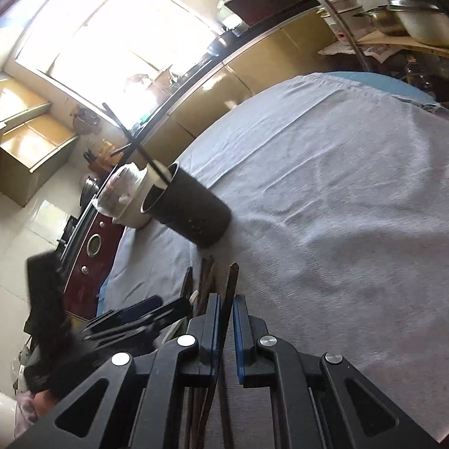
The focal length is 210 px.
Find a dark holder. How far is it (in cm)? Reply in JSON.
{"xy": [188, 208], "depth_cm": 25.4}
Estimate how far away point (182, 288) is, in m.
0.285
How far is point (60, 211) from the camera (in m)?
1.214
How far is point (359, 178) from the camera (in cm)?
17.3
